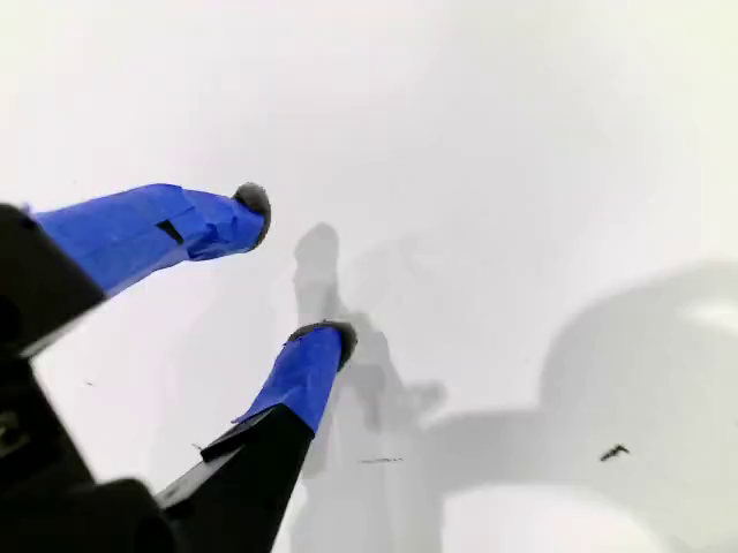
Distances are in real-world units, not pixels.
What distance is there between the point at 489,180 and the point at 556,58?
3.0 centimetres

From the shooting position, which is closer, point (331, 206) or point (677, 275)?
point (677, 275)

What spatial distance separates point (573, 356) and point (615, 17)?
7.5 cm

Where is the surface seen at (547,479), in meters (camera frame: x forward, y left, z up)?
(0.136, -0.045, -0.053)

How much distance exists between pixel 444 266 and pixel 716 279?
0.200 feet

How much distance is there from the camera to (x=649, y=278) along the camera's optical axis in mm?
115

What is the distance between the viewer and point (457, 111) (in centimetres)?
13.1

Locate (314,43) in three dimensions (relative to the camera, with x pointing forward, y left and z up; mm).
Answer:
(156, 18, 69)

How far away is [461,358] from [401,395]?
0.94 inches

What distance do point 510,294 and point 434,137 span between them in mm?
45

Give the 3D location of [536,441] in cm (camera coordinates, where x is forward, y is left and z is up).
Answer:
(13.6, -4.3, -4.3)

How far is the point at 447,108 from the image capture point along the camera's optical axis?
0.13m

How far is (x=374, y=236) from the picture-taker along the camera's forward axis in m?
0.15

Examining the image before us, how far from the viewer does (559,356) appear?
0.422 feet

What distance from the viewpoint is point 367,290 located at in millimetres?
153

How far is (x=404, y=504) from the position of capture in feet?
0.53

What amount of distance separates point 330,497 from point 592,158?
13.5 cm

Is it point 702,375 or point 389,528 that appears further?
point 389,528

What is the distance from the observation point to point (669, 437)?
119 millimetres

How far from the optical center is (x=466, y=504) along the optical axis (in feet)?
0.49

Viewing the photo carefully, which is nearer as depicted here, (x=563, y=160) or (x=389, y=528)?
(x=563, y=160)
